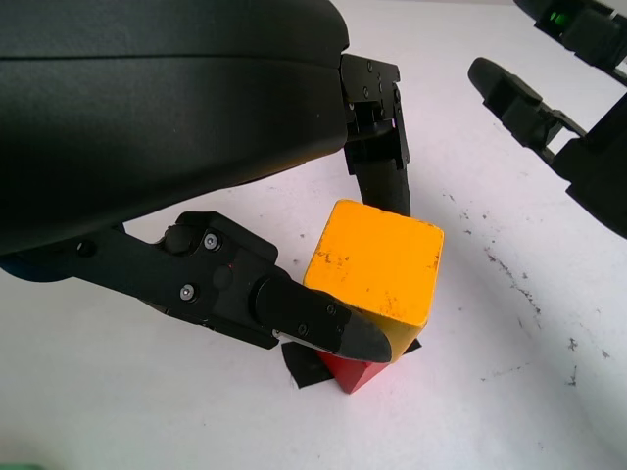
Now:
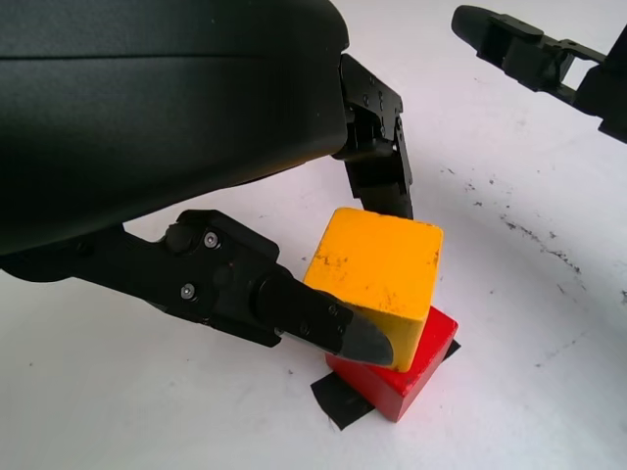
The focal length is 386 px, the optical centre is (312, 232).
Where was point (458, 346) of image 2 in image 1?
[419, 345]
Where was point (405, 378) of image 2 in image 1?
hidden
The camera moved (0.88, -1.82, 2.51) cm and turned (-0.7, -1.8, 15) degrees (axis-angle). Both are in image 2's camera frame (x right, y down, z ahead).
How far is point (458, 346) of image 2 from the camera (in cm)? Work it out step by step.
In image 1: (419, 345)
Lens distortion: small
With the camera's turn undone = (419, 345) rotated by (0.7, 1.8, -15) degrees = (457, 308)
Parallax in y = 308 − 346 = -38 px
Pixels from centre = 308 − 232 = 76 px
Depth = (focal length × move down − pixels from centre × move ahead) ÷ parallax = (386 × (-1.82) − 76 × 2.51) ÷ (-38) = (-702.52 − 190.76) ÷ (-38) = -893.28 ÷ (-38) = 23.5 cm
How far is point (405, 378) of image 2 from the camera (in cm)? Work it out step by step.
In image 1: hidden, so can't triangulate
Depth ≈ 17.3 cm
